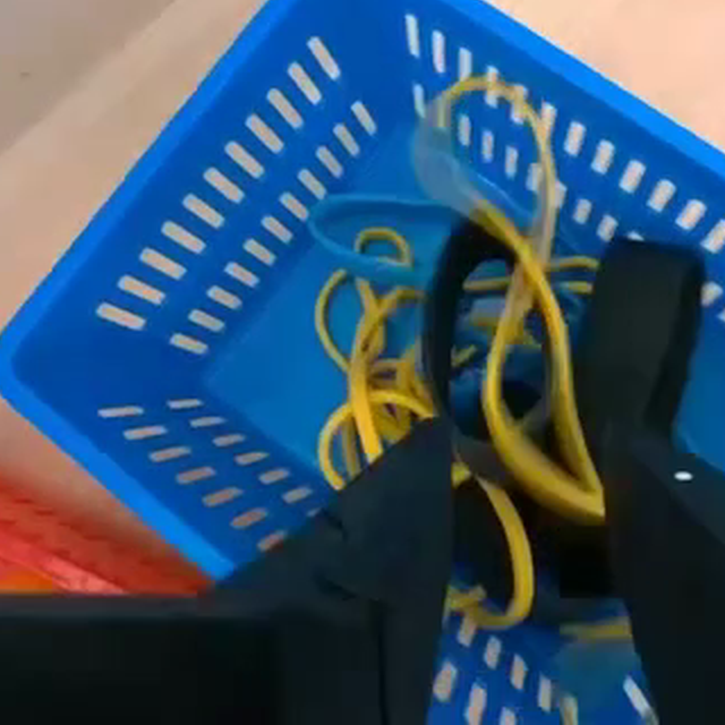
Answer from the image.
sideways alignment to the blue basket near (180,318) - left by 7 centimeters
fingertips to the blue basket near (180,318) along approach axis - 6 centimeters
